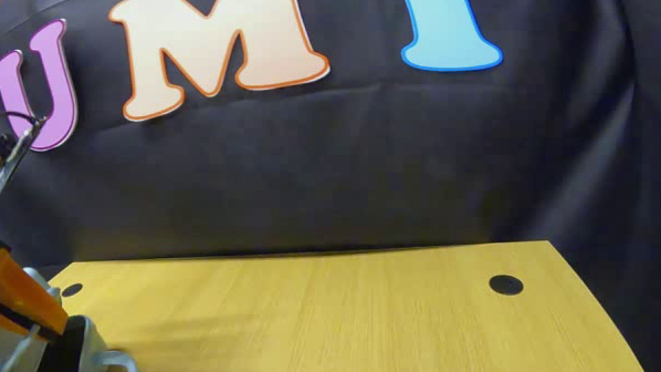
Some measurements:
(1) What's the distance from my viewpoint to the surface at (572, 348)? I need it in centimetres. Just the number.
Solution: 32.5
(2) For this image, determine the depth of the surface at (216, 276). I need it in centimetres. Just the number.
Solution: 60.6
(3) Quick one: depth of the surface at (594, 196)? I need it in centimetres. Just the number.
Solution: 59.0
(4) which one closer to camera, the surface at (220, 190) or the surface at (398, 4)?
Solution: surface at (398, 4)
